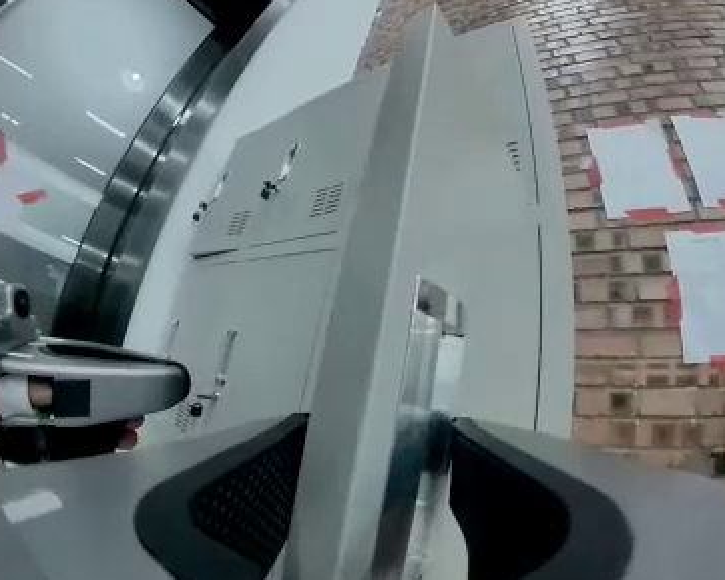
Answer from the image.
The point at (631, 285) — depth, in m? Depth: 0.499 m.
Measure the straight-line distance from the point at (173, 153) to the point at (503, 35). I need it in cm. Roughly 89.6 cm in a straight line.
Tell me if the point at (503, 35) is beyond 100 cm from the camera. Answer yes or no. no
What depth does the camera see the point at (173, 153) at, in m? Close to 0.779 m.
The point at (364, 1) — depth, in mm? 1702 mm from the camera.
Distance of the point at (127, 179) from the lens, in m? About 0.754 m.
